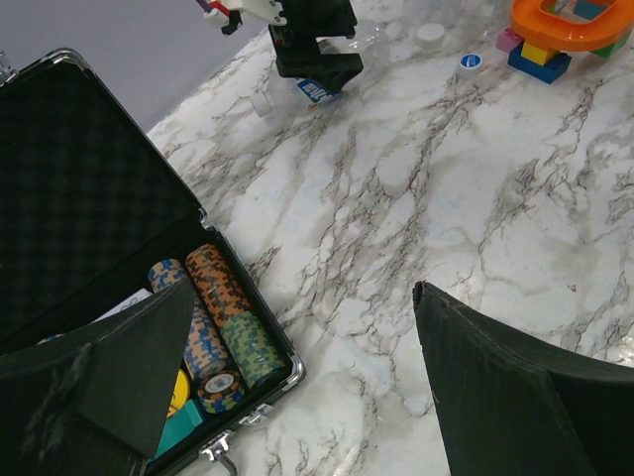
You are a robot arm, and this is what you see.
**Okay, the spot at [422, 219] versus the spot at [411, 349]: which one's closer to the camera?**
Closer: the spot at [411, 349]

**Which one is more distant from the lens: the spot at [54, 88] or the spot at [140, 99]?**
Farther: the spot at [140, 99]

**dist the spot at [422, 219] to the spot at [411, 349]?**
They're about 0.144 m apart.

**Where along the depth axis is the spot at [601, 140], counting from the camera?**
Roughly 0.426 m.

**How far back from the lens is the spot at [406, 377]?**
Maybe 0.360 m.

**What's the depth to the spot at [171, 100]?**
Roughly 0.624 m.

